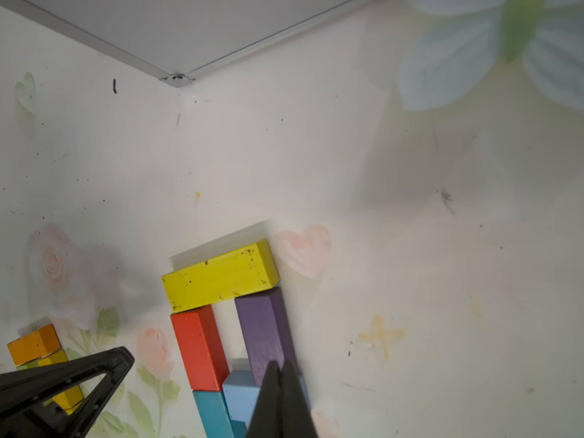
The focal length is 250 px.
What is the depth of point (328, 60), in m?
0.146
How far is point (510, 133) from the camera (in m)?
0.121
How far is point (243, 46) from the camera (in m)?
0.160
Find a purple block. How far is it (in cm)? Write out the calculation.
Pixel: (263, 329)
Edges: (244, 341), (290, 330)
Span in pixels = sqrt((290 - 244)^2 + (341 - 330)^2) = 47 px
Real span: about 3.4 cm
Distance from the camera = focal length * real span / span in pixels = 250 * 3.4 / 47 = 18.1 cm
